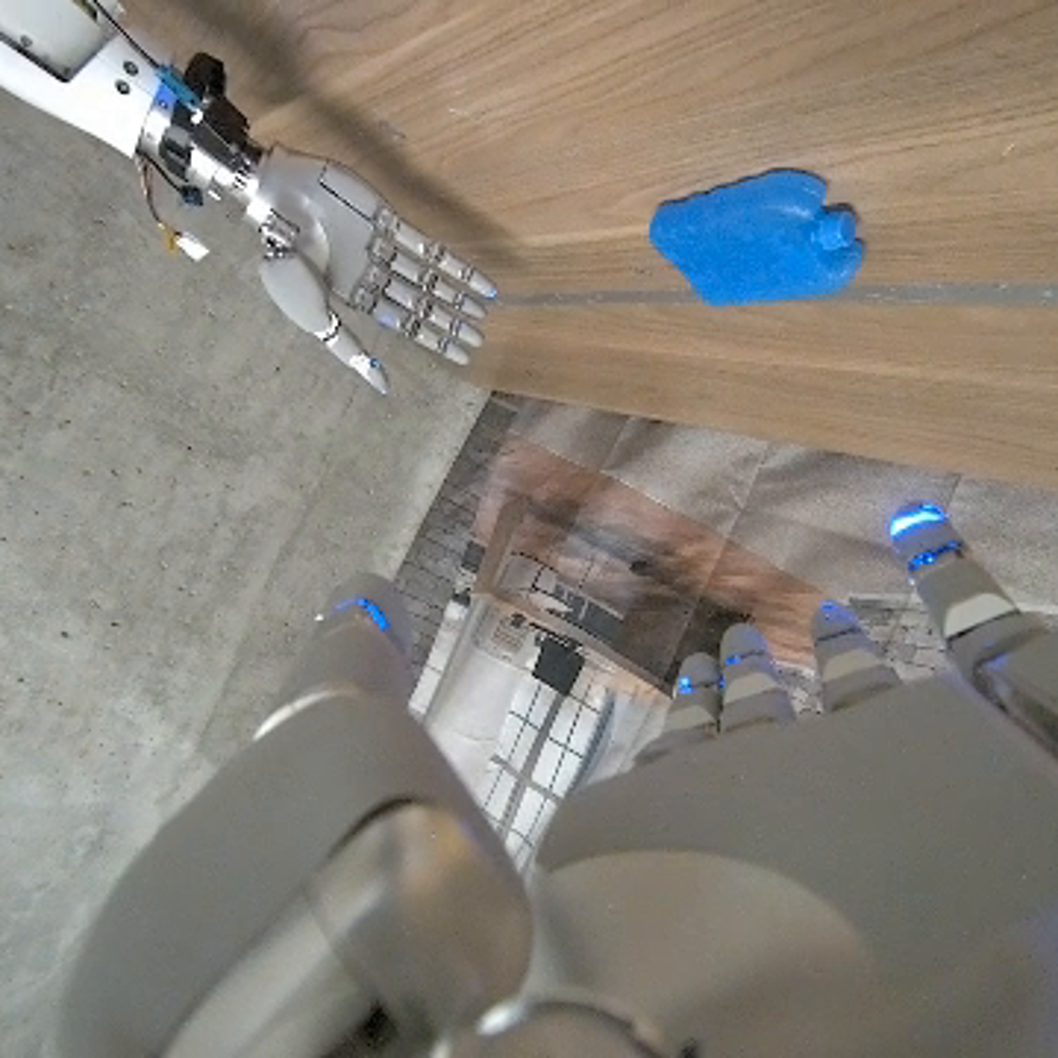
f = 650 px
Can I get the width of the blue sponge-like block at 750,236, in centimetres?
Around 7.9 centimetres
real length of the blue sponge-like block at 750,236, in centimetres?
Around 12.6 centimetres
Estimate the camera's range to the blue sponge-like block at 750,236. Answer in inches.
Around 16.5 inches
